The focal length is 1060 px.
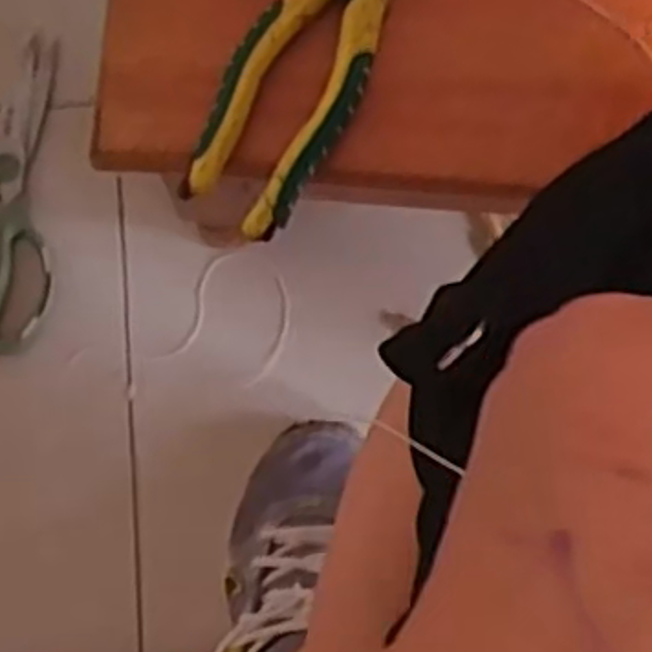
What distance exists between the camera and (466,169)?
0.46 meters

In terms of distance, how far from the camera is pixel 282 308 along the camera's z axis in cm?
69.2

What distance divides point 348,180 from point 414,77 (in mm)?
53

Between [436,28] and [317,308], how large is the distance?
284mm

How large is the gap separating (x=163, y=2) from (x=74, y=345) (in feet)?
0.97

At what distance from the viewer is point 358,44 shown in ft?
1.46

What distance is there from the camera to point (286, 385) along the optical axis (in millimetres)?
665

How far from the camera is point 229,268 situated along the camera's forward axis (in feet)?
2.25

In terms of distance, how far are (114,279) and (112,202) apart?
0.05 meters

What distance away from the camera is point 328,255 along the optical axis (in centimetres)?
73.1

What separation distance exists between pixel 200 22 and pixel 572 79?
0.17 meters

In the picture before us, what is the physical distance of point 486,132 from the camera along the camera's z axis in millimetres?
460

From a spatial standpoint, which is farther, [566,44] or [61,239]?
[61,239]

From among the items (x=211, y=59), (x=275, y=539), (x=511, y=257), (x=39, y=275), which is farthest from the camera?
(x=39, y=275)

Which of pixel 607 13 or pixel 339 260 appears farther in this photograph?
pixel 339 260

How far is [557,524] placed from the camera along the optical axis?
150mm

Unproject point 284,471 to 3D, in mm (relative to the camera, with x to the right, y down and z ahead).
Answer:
(-25, 87, 632)

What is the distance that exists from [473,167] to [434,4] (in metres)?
0.07

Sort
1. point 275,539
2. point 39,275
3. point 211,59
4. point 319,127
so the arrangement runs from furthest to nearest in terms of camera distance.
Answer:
point 39,275, point 275,539, point 211,59, point 319,127

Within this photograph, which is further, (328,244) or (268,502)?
(328,244)

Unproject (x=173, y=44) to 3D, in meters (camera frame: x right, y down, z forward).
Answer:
(-0.068, -0.125, 0.467)

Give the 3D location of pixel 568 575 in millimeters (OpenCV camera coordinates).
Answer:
(34, 35, 149)

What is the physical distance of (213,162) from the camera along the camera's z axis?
0.44m
